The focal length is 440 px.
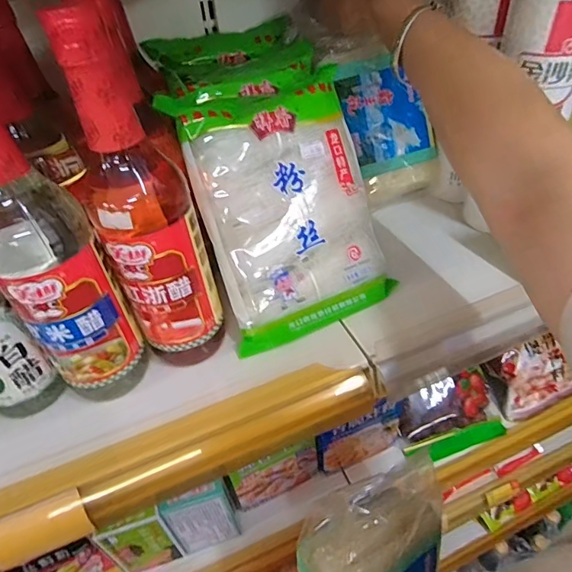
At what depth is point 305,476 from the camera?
54.7cm

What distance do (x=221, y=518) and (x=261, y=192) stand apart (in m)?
0.35

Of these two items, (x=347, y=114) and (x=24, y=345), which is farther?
(x=347, y=114)

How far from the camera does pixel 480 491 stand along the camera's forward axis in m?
0.72

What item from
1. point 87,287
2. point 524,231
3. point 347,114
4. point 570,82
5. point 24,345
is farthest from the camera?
point 347,114

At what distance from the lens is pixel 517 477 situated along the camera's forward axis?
27.98 inches

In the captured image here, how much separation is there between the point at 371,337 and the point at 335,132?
0.17 m

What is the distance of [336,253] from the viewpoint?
37.3 centimetres

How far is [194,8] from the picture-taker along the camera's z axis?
0.46 m

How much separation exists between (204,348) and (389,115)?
29.9 cm

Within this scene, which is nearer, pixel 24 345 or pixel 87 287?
pixel 87 287

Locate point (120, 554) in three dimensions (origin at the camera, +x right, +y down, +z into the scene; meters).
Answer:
(-0.170, 0.276, 0.458)

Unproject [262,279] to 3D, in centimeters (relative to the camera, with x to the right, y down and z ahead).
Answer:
(-1.9, -0.5, 35.5)

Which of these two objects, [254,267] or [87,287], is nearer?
[87,287]

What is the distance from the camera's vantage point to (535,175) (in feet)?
0.83

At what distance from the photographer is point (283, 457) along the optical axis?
1.627 ft

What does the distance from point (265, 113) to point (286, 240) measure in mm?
99

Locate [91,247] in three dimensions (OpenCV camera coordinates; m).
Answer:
(-0.126, -0.025, 0.287)

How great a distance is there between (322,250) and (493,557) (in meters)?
0.96

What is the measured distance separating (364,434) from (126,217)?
1.268 ft

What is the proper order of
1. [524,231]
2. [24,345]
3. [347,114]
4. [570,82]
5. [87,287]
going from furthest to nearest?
[347,114] → [570,82] → [24,345] → [87,287] → [524,231]

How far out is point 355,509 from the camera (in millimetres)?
321

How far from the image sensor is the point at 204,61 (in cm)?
45.2
